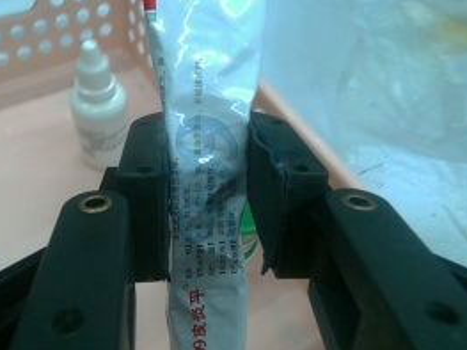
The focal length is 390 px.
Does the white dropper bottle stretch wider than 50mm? No.
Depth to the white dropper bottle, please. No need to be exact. ~194mm.
